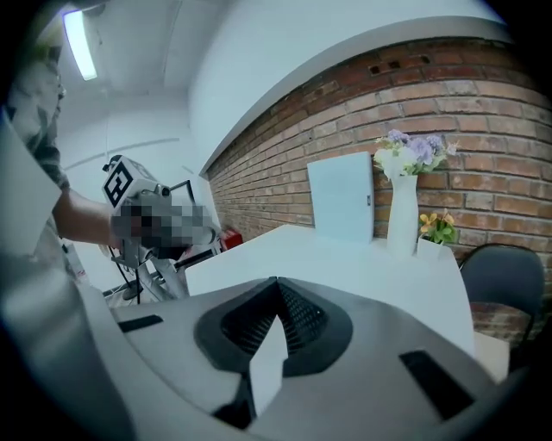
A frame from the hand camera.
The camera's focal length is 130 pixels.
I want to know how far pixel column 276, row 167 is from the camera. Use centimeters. 77.4 centimeters
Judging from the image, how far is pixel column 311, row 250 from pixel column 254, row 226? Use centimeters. 81.1 centimeters
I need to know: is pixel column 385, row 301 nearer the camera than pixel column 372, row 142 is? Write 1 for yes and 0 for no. 1
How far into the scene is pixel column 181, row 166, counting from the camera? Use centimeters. 193.7 centimeters
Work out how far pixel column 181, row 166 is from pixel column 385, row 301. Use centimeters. 280.1 centimeters
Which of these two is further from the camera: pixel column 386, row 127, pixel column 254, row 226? pixel column 254, row 226
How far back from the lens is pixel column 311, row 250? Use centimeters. 48.4 centimeters
